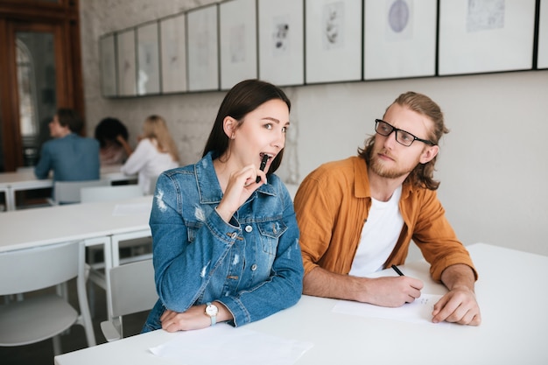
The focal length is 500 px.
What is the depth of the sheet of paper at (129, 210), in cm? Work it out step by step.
Opposite edges: (113, 211), (151, 208)
Real size: about 21.3 cm
Size in the image = sqrt((151 - 113)^2 + (211 - 208)^2) = 38 px
Depth = focal length * real size / size in the image = 500 * 21.3 / 38 = 280.3 cm
